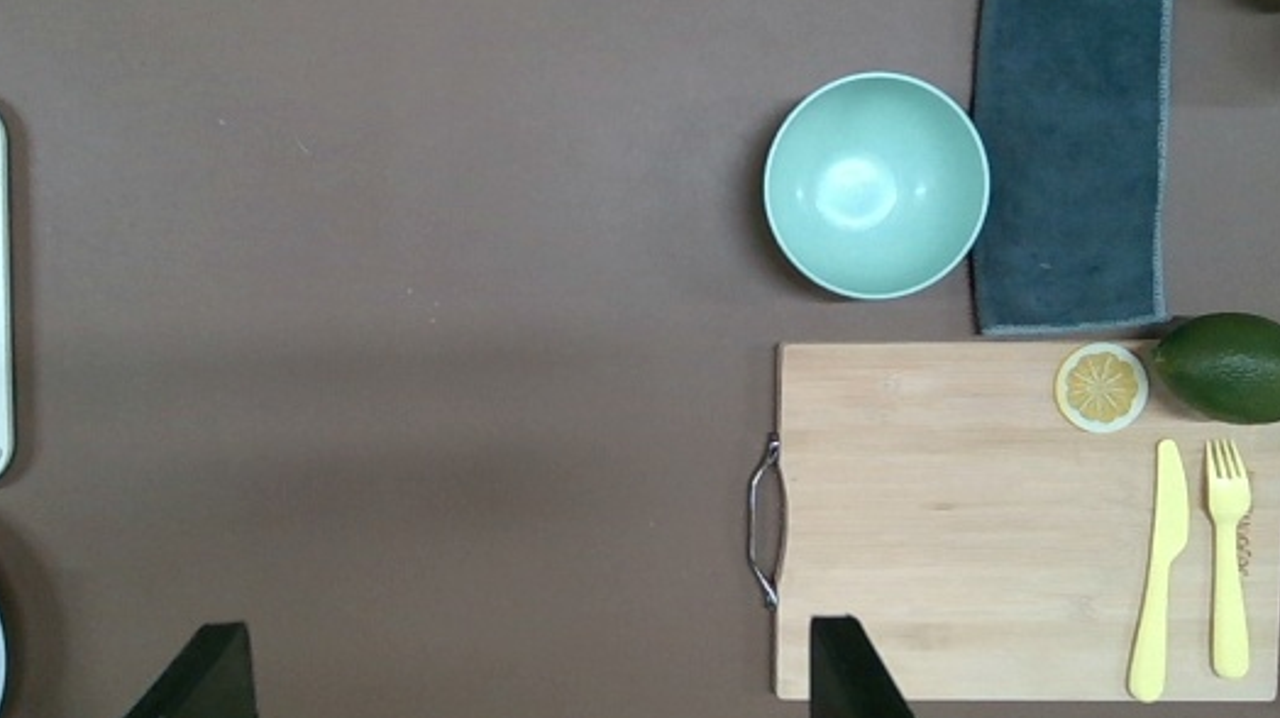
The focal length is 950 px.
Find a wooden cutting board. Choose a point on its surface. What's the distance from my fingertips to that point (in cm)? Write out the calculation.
Where the fingertips would meet: pixel (534, 633), depth ≈ 16.4 cm
Wooden cutting board: pixel (968, 523), depth ≈ 60.9 cm
Forward = object depth - fingertip depth = 60.9 - 16.4 = 44.5 cm
Right of the fingertips ≈ 25.1 cm
Down from the fingertips ≈ 9.2 cm
Straight-line distance = √(forward² + right² + down²) = √(44.5² + 25.1² + 9.2²) = 51.9 cm
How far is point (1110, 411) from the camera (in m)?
0.602
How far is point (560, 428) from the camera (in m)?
0.620
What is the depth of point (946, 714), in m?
0.619
